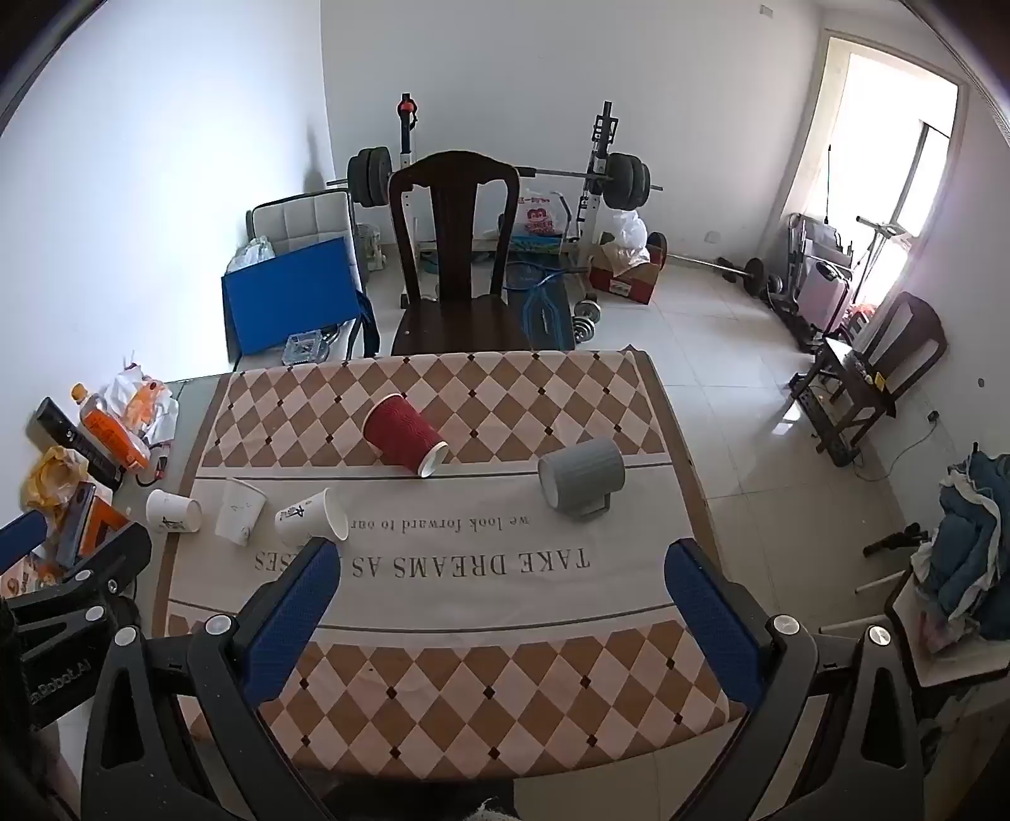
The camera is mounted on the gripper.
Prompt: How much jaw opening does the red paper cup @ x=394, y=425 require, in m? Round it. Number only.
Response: 0.08

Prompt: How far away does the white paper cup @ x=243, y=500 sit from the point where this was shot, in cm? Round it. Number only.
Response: 47

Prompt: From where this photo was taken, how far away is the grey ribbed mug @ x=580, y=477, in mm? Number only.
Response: 509

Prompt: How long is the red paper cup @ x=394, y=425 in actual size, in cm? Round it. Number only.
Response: 13

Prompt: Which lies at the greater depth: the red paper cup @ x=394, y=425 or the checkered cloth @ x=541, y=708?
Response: red paper cup

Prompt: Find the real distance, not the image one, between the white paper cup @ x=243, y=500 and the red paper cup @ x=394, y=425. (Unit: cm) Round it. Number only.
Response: 26

